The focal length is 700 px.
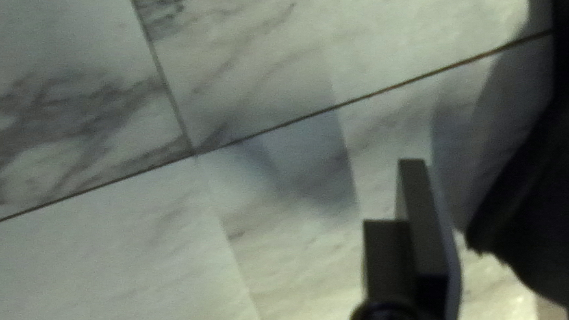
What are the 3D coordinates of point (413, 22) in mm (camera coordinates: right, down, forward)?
(28, -30, 153)

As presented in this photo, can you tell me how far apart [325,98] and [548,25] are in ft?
0.170

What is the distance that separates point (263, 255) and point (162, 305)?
0.090 ft

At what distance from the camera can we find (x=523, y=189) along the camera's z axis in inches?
5.77

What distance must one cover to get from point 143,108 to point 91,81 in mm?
12

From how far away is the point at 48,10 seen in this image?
155 millimetres

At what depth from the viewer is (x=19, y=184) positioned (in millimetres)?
163

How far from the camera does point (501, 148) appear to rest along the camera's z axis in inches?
6.27

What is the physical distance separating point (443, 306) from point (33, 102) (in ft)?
0.333

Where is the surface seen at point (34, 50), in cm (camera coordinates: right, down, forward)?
(-5.3, -2.3, 15.7)

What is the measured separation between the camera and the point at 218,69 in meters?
0.157

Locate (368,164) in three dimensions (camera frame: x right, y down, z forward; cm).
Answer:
(1.9, 0.1, 16.1)

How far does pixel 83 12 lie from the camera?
0.155 metres

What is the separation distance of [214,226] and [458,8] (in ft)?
0.243

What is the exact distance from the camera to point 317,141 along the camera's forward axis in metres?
0.160

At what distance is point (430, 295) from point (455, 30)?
7.1 cm

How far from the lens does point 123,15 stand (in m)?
0.154

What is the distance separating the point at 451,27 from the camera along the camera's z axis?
15.3 centimetres
